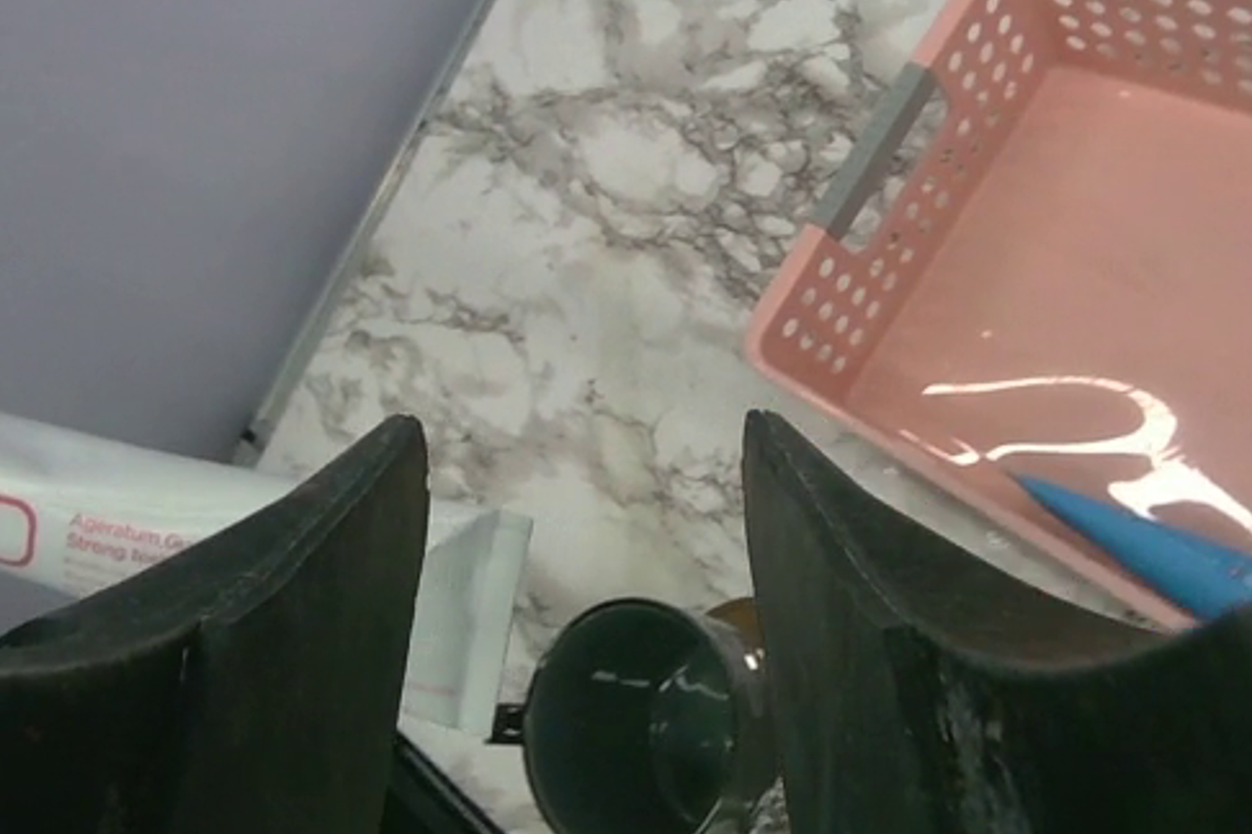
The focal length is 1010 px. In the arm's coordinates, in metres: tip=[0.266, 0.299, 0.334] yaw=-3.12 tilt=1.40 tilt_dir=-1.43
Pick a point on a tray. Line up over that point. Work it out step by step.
Tray: pixel (1145, 287)
Going straight down, the gripper lands at: (1070, 681)
Error right in the image ≈ 0.061 m
Error up in the image ≈ 0.149 m
Image right, in the arm's axes = (cos(yaw), sin(yaw)) = (cos(-3.12), sin(-3.12)) = (-1.000, -0.022)
Image up, in the arm's axes = (-sin(yaw), cos(yaw)) = (0.022, -1.000)
Move = error right × image right + error up × image up = 0.061 × (-1.000, -0.022) + 0.149 × (0.022, -1.000) = (-0.058, -0.150) m
Goal = tip + move = (0.266, 0.299) + (-0.058, -0.150) = (0.208, 0.149) m
Length of the move = √((-0.058)² + (-0.150)²) = 0.161 m
Lined up before moving (within 0.02 m)? 0.161 ≥ 0.02, so no
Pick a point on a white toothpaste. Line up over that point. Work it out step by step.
White toothpaste: pixel (57, 505)
Going straight down, the gripper lands at: (1070, 681)
Error right in the image ≈ -0.122 m
Error up in the image ≈ 0.008 m
Image right, in the arm's axes = (cos(yaw), sin(yaw)) = (cos(-3.12), sin(-3.12)) = (-1.000, -0.022)
Image up, in the arm's axes = (-sin(yaw), cos(yaw)) = (0.022, -1.000)
Move = error right × image right + error up × image up = -0.122 × (-1.000, -0.022) + 0.008 × (0.022, -1.000) = (0.122, -0.005) m
Goal = tip + move = (0.266, 0.299) + (0.122, -0.005) = (0.388, 0.294) m
Length of the move = √(0.122² + (-0.005)²) = 0.122 m
Lined up before moving (within 0.02 m)? 0.122 ≥ 0.02, so no
